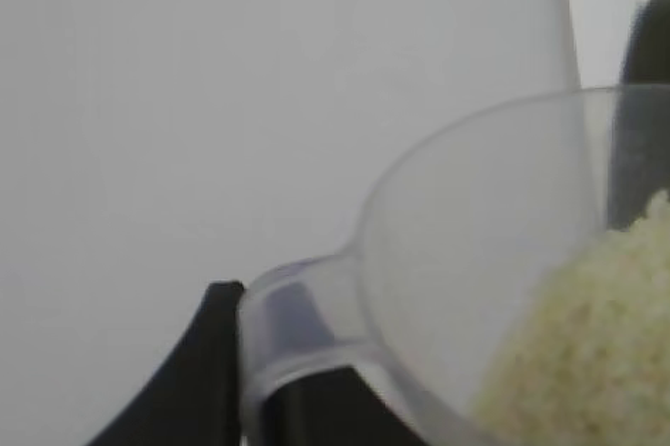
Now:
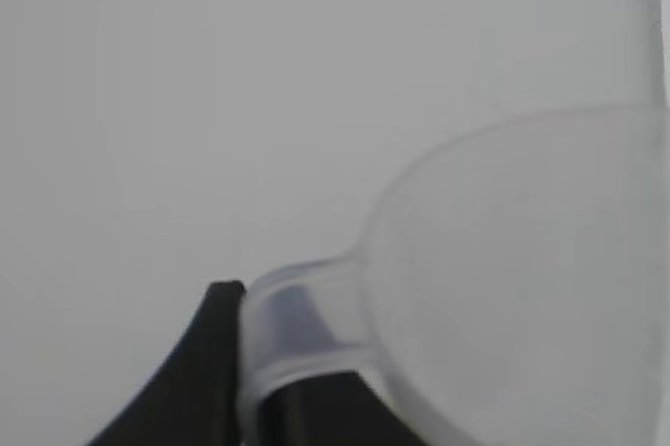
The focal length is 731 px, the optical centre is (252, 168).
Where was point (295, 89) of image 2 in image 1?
[223, 87]
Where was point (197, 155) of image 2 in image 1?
[130, 161]
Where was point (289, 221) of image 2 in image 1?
[229, 219]
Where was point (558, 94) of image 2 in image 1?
[482, 68]
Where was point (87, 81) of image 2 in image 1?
[11, 97]
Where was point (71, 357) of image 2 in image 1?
[21, 377]
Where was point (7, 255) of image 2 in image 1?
out of view
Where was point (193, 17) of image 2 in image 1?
[113, 23]
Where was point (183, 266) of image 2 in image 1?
[127, 274]
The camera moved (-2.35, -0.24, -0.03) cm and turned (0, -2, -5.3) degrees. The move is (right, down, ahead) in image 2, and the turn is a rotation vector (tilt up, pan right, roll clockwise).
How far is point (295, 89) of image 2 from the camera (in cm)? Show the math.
Match in image 1: (223, 87)
Lens distortion: small
Corrected for the turn = (223, 87) rotated by (0, 2, 5.3) degrees = (256, 86)
Disparity in x = 256 - 295 = -39 px
Pixels from centre = 256 - 252 = 4 px
Depth = (focal length * move right - pixels from centre * move ahead) / disparity = (731 * (-2.35) - 4 * (-0.03)) / (-39) = (-1717.85 - (-0.12)) / (-39) = -1717.73 / (-39) = 44.0 cm
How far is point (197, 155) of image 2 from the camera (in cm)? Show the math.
Match in image 1: (130, 161)
Lens distortion: small
Corrected for the turn = (130, 161) rotated by (0, 2, 5.3) degrees = (157, 151)
Disparity in x = 157 - 197 = -40 px
Pixels from centre = 157 - 252 = -95 px
Depth = (focal length * move right - pixels from centre * move ahead) / disparity = (731 * (-2.35) - (-95) * (-0.03)) / (-40) = (-1717.85 - 2.85) / (-40) = -1720.7 / (-40) = 43.0 cm
